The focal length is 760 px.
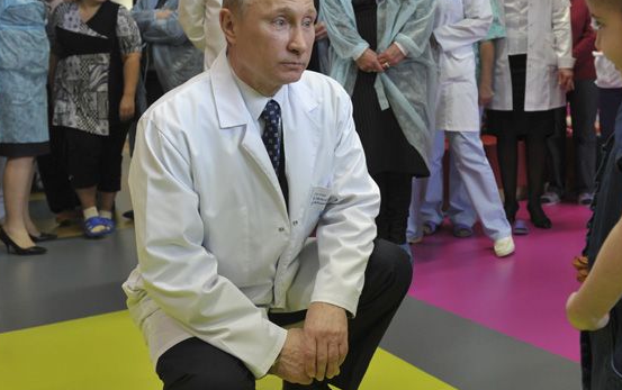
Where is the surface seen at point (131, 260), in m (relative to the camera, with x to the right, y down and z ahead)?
(-0.90, 0.33, 3.90)

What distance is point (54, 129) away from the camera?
15.5 feet

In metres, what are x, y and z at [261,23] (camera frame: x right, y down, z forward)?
(-0.11, -0.39, 1.72)

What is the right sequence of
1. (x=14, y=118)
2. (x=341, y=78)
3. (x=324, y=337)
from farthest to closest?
(x=14, y=118), (x=341, y=78), (x=324, y=337)

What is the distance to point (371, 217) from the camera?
1.87m

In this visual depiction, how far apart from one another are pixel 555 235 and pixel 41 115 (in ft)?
9.19

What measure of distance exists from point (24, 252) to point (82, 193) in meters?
0.55

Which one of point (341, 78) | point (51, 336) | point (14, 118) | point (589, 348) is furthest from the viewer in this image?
point (14, 118)

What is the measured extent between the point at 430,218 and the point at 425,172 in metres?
1.00

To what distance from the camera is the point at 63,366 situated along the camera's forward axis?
8.10 ft

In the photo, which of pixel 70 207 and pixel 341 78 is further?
pixel 70 207

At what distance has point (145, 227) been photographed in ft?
5.36

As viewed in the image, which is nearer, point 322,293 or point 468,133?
point 322,293

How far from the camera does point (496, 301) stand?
2.99 meters

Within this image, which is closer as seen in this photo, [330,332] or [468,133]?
[330,332]

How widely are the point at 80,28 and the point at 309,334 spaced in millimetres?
3233

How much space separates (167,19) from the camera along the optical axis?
438 cm

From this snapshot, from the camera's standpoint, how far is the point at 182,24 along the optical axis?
11.2ft

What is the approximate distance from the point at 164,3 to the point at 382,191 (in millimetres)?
2044

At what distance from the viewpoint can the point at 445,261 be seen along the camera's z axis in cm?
363

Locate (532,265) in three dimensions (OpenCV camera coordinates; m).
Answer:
(1.01, 0.32, 3.46)

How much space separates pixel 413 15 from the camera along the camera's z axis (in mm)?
3283

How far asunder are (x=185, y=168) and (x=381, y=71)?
1.76 m
